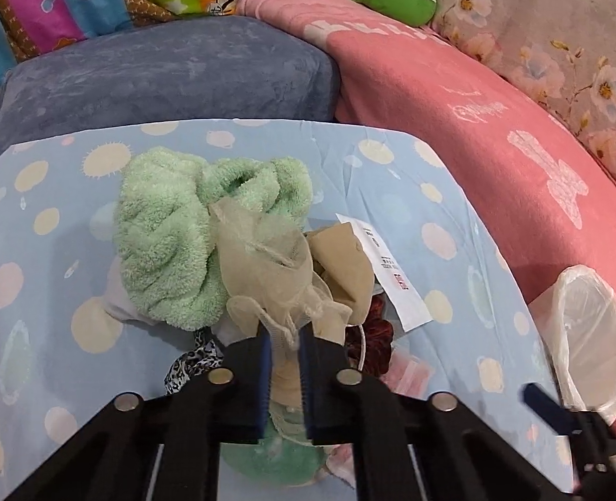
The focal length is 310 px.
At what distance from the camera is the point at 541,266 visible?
41.4cm

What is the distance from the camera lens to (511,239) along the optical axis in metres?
0.446

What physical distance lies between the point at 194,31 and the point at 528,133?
32.86 inches

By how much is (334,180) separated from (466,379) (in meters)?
0.246

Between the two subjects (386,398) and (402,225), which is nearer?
(386,398)

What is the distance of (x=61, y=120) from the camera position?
0.316 m

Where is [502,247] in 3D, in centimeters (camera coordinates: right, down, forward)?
(34.4, -0.1, 46.7)

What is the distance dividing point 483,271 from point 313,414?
316mm

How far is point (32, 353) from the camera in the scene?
160mm

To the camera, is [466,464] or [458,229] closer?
[466,464]

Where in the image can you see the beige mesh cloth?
[269, 263]

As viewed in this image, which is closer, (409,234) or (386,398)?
(386,398)

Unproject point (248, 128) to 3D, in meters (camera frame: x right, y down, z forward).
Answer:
(-0.073, -0.152, 0.359)

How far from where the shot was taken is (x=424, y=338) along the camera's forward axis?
0.250m

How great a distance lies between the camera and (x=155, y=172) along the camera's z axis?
137 millimetres

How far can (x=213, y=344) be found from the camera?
18.7cm

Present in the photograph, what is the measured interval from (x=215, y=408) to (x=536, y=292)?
0.565 m

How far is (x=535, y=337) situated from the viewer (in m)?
0.279
